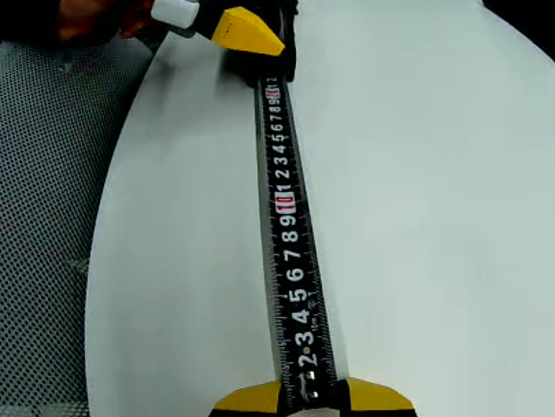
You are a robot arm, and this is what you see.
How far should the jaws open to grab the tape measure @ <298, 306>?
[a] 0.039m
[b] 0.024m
[b]
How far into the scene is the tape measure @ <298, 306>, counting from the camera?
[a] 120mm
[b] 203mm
[a]
